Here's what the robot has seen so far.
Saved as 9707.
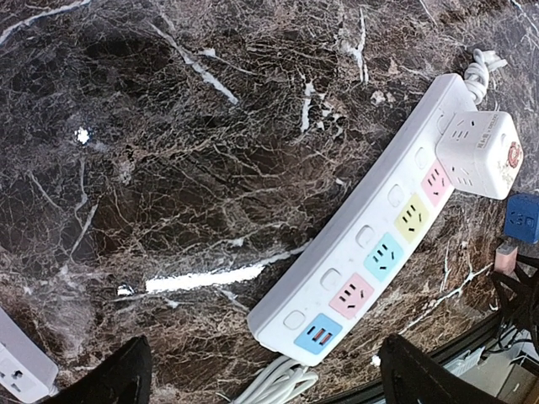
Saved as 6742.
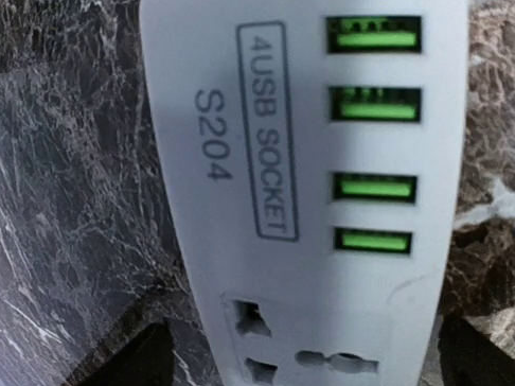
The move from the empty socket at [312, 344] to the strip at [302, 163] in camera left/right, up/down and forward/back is 0.002 meters left, 0.037 meters up and 0.014 meters back.
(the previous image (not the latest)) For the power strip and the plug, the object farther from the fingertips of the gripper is the plug.
